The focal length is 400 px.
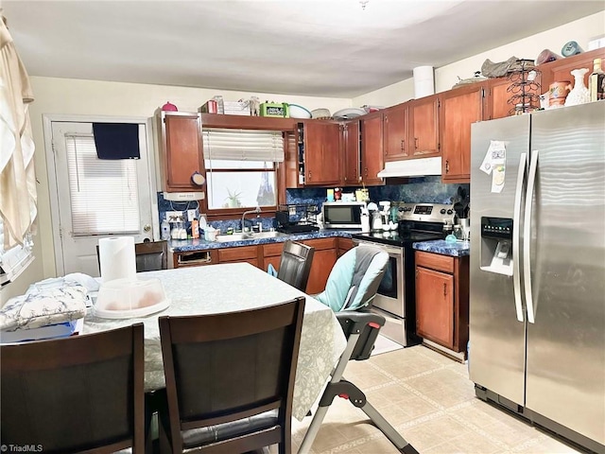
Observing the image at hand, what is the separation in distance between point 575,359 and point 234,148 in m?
3.70

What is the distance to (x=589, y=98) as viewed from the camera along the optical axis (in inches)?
86.8

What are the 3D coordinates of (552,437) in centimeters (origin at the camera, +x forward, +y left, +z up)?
(219, -137, -116)

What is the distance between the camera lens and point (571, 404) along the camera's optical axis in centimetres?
206

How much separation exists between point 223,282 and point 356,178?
9.24 feet

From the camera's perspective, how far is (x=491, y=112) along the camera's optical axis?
3.05 metres

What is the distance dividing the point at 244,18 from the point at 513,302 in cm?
242

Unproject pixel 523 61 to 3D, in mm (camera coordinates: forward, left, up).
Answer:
(2656, -1472, 1100)

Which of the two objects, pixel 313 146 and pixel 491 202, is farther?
pixel 313 146

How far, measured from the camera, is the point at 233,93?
4605 millimetres

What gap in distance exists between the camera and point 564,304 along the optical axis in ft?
6.71

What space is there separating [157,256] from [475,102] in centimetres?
274

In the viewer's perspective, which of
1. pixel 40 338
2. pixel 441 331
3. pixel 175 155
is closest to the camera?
pixel 40 338

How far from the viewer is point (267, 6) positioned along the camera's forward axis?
2.41 meters

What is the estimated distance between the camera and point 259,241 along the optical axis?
160 inches

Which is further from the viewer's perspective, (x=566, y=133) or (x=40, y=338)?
(x=566, y=133)

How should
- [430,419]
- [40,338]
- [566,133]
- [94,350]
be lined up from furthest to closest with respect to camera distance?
[430,419], [566,133], [40,338], [94,350]

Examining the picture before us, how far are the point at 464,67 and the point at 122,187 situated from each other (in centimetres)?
361

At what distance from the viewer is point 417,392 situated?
8.88ft

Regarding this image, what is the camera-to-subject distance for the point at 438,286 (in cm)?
323

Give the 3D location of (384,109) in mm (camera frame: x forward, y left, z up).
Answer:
(4199, -862, 1241)

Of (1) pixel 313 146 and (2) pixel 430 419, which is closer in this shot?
(2) pixel 430 419

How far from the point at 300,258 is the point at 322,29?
63.8 inches
